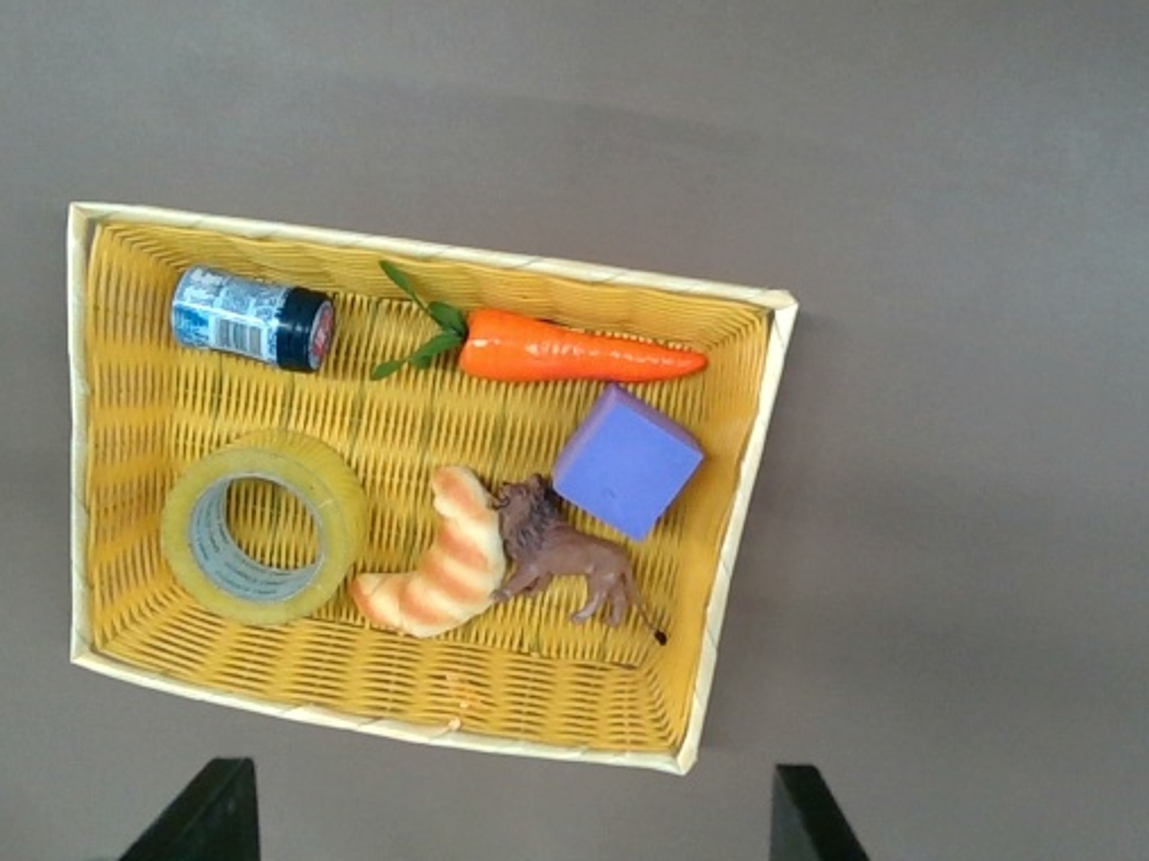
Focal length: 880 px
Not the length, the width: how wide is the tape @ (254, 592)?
The tape @ (254, 592) is roughly 120mm across.
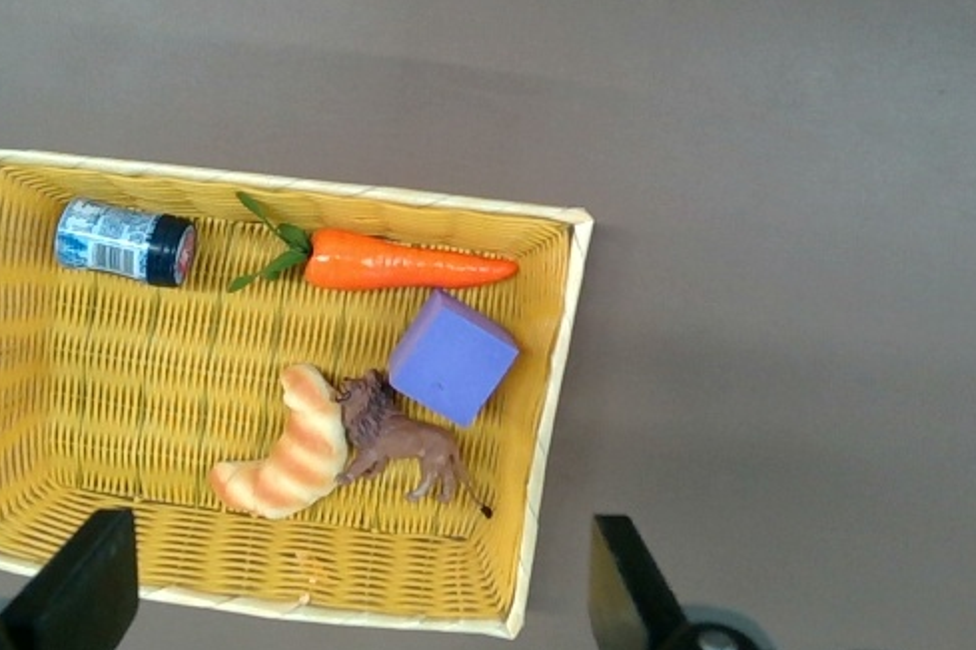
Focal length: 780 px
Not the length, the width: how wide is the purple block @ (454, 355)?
The purple block @ (454, 355) is roughly 67mm across.
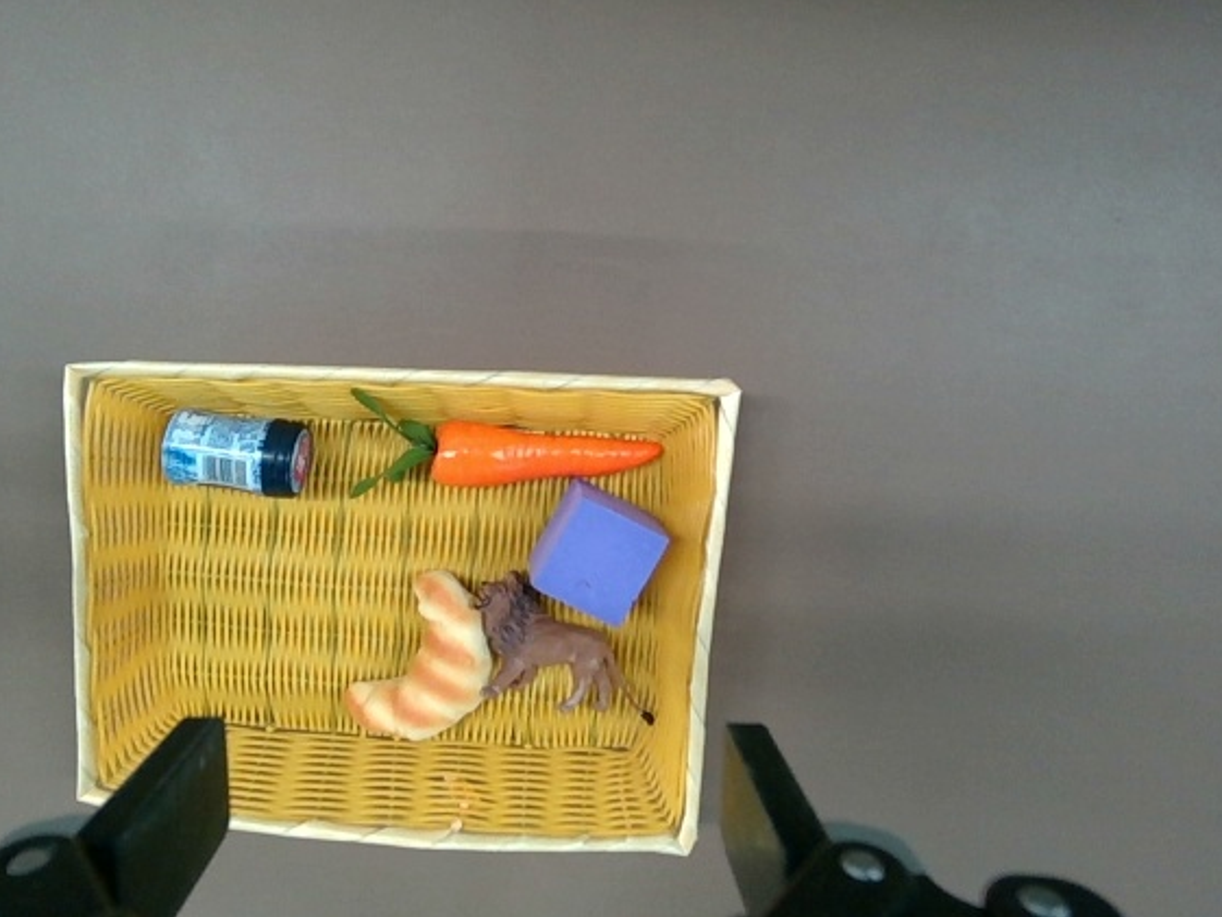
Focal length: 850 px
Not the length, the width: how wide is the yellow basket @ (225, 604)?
The yellow basket @ (225, 604) is roughly 382mm across.
